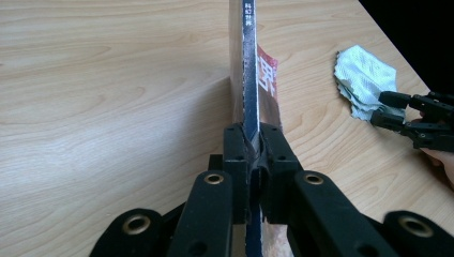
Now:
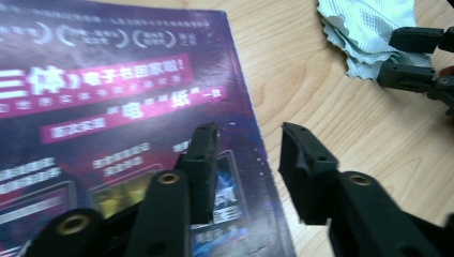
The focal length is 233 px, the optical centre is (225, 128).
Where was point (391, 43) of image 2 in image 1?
[379, 99]
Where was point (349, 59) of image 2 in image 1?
[353, 106]
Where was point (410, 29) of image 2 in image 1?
[391, 92]
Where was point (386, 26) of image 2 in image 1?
[376, 88]
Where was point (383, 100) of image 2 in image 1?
[374, 134]
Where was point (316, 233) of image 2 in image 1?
hidden
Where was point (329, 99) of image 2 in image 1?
[340, 128]
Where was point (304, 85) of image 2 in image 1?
[325, 118]
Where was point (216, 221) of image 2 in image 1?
hidden
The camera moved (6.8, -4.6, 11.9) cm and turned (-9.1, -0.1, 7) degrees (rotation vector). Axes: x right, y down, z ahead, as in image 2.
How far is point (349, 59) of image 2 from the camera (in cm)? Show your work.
In image 1: (353, 106)
Lens distortion: small
Corrected for the turn = (353, 106) rotated by (9.1, 0.1, -7) degrees = (352, 52)
Disparity in y = 52 - 59 = -7 px, too small to triangulate
Depth by eye ≈ 22.1 cm
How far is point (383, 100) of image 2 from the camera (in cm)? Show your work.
In image 1: (374, 134)
Lens distortion: small
Corrected for the turn = (374, 134) rotated by (9.1, 0.1, -7) degrees = (374, 78)
Disparity in y = 78 - 100 = -22 px
Pixels from centre = 78 - 128 = -50 px
Depth = (focal length * move down - pixels from centre * move ahead) / disparity = (233 * (-4.6) - (-50) * 11.9) / (-22) = (-1071.8 - (-595)) / (-22) = -476.8 / (-22) = 21.7 cm
